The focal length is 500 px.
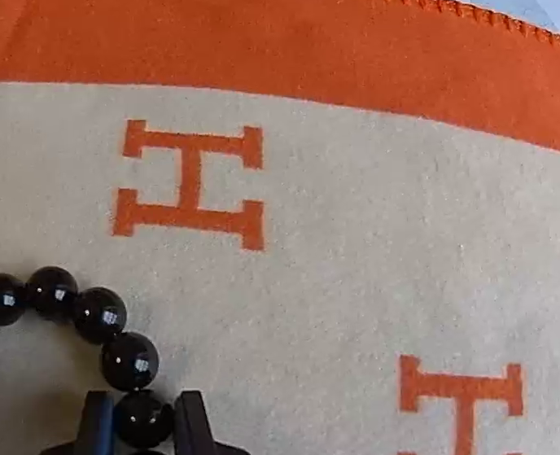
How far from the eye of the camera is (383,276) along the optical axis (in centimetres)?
15.2

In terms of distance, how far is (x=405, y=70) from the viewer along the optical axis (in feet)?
0.63

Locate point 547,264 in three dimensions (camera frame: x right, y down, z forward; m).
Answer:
(0.100, 0.011, 0.164)

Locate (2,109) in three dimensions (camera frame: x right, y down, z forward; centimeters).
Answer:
(-9.9, -4.6, 15.9)

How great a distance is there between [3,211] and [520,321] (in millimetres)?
175

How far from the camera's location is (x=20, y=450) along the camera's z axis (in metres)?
0.11

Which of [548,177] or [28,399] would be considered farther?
[548,177]

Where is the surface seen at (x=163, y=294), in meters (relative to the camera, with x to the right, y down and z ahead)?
(-0.033, 0.019, 0.139)

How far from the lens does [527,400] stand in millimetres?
142

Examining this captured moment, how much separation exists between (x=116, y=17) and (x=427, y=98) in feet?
0.42

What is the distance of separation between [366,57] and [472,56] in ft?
0.18

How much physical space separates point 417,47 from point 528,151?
0.06 m

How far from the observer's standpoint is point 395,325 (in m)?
0.15

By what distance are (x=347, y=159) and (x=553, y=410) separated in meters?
0.11

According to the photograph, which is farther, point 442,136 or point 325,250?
point 442,136

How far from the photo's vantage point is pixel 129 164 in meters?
0.16

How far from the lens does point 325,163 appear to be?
0.544 feet

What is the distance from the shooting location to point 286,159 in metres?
0.16

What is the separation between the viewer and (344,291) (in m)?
0.15

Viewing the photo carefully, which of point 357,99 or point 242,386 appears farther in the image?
point 357,99

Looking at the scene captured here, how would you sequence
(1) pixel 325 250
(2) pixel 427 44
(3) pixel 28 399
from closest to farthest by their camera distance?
(3) pixel 28 399, (1) pixel 325 250, (2) pixel 427 44

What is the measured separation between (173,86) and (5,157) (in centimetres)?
6.5

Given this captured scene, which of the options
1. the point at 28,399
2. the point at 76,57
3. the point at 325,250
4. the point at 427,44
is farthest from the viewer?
the point at 427,44
